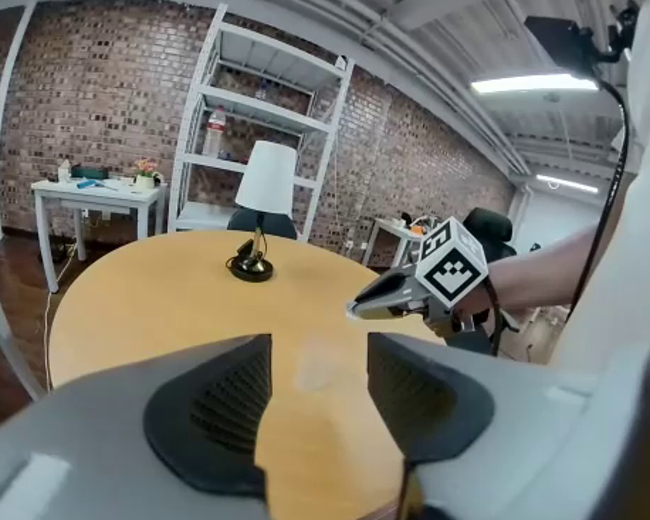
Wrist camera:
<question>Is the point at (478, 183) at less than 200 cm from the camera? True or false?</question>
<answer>false</answer>
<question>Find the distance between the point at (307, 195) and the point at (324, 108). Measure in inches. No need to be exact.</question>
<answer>They're about 38 in apart.</answer>
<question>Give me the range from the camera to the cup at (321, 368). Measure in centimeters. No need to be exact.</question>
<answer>Depth: 39 cm.</answer>
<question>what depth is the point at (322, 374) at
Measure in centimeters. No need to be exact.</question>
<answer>Maybe 38 cm.</answer>
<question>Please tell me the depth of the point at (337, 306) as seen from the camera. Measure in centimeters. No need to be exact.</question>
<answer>About 61 cm.</answer>
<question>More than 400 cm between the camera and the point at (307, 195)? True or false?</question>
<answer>false</answer>
